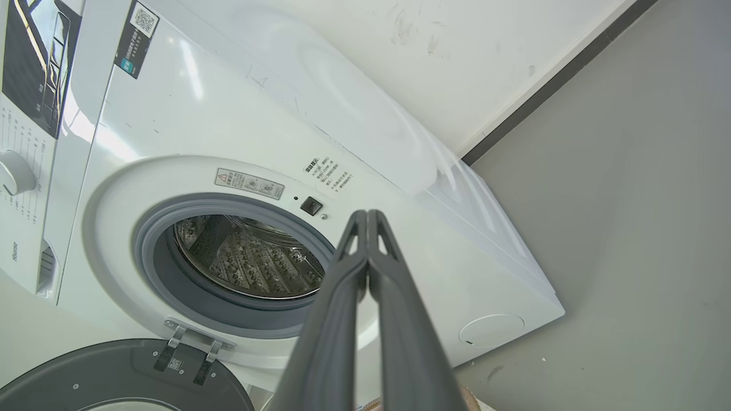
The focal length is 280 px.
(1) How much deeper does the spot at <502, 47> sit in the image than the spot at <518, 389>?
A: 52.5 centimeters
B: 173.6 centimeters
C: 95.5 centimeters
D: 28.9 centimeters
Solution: D
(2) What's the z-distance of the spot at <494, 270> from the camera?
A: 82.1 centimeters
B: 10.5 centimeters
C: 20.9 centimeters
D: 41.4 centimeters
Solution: D
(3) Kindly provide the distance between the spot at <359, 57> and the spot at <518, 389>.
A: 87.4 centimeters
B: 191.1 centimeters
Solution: A
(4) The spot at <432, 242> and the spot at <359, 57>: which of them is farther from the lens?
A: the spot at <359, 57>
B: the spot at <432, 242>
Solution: A
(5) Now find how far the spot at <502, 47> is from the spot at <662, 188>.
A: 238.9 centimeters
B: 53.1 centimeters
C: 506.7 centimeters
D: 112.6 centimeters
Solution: B
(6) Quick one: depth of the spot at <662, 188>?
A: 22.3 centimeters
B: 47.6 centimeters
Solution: B
